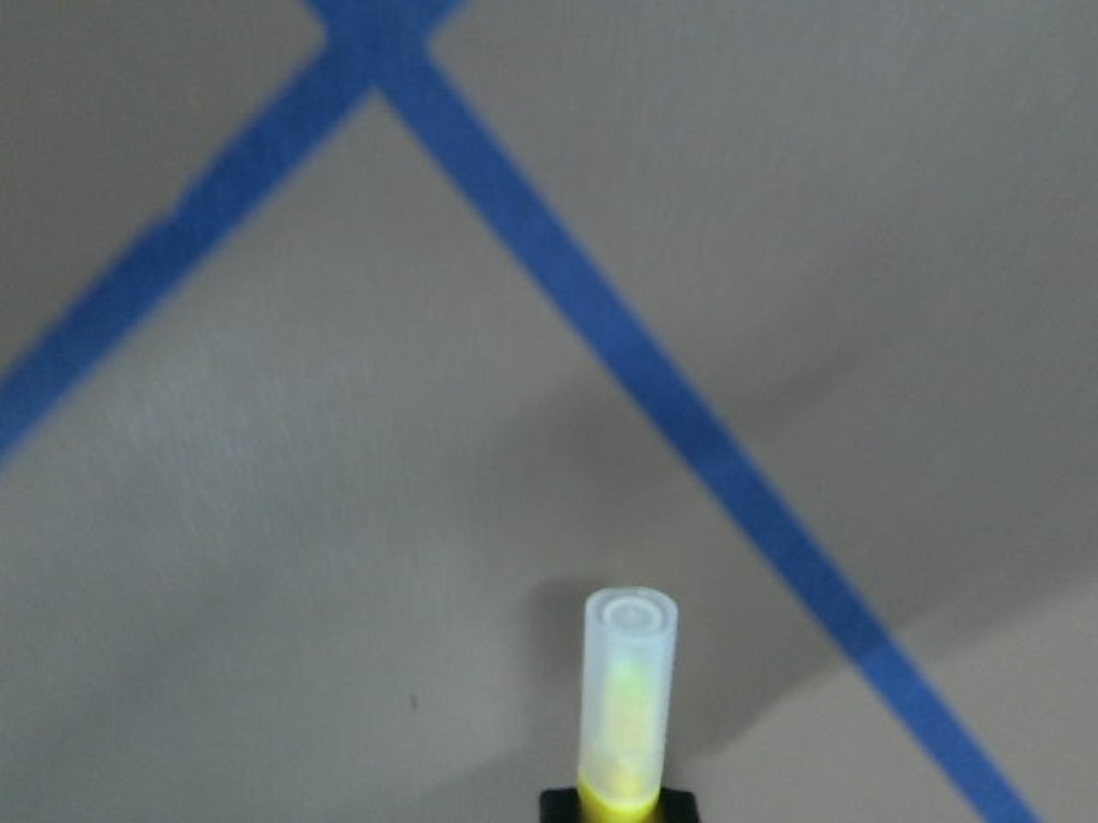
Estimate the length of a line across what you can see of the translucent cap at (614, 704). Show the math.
True size: about 1.5 cm
Edge pixels: (583, 703), (668, 707)
Size in pixels = sqrt((668 - 583)^2 + (707 - 703)^2) = 85 px
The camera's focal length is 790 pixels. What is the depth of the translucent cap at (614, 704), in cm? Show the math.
Distance from the camera = focal length * true size / size in pixels = 790 * 1.5 / 85 = 13.9 cm
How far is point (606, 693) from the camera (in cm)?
13.9
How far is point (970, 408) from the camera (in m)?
0.149
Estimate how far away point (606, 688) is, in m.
0.138
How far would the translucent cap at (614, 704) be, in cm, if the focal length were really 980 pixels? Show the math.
Distance from the camera = focal length * true size / size in pixels = 980 * 1.5 / 85 = 17.3 cm
